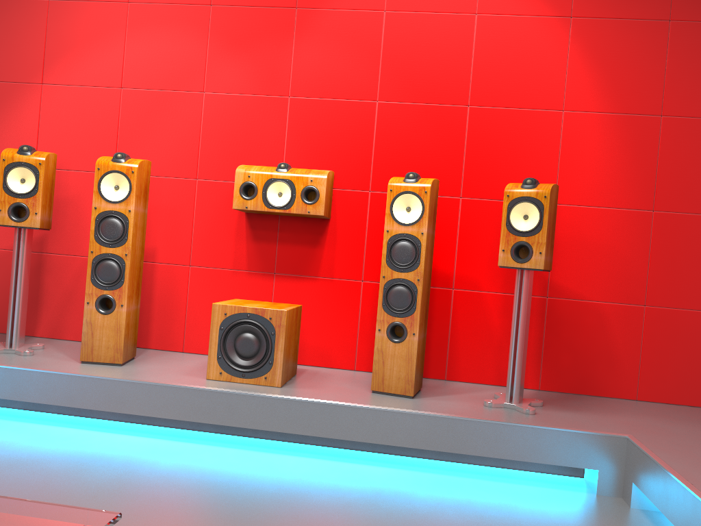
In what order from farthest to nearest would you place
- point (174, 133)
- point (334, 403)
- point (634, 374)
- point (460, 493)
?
point (174, 133), point (634, 374), point (334, 403), point (460, 493)

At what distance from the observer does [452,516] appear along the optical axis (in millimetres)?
2127

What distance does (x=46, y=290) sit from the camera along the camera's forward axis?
3597 mm

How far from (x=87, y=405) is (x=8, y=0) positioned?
254cm

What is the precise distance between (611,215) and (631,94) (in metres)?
0.64

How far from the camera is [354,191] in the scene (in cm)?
338

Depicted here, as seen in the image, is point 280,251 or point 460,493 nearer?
point 460,493

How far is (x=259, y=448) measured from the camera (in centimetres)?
268

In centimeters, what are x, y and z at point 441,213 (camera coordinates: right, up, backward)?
(50, 27, -332)

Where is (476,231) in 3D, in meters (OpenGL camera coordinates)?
(0.69, 0.17, -3.29)

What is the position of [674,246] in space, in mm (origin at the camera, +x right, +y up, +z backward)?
(1694, 84, -3173)

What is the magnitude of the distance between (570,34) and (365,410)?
225 cm

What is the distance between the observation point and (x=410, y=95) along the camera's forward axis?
3340 millimetres

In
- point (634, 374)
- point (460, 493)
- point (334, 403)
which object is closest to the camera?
point (460, 493)

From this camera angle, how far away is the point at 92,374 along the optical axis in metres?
2.73

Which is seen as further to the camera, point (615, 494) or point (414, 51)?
point (414, 51)

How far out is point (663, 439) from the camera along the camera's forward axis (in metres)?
2.45

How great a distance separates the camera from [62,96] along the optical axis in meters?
3.59

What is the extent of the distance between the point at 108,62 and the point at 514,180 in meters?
2.43

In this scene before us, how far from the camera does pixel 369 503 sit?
2.19 meters

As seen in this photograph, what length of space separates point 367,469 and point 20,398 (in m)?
1.61

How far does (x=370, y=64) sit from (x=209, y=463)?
2222 millimetres

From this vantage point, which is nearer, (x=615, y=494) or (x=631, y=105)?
(x=615, y=494)
